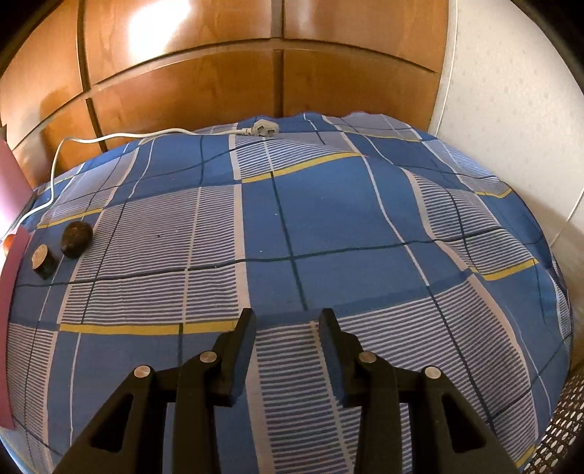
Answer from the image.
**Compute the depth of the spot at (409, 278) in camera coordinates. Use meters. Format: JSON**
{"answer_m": 0.146}

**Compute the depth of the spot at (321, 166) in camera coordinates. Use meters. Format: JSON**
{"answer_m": 0.208}

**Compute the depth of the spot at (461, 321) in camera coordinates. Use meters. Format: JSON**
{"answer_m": 0.119}

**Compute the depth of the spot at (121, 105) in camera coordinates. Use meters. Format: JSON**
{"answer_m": 0.271}

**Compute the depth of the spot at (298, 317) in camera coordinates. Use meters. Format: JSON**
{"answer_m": 0.128}

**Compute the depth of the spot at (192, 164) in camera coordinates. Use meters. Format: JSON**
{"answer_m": 0.242}

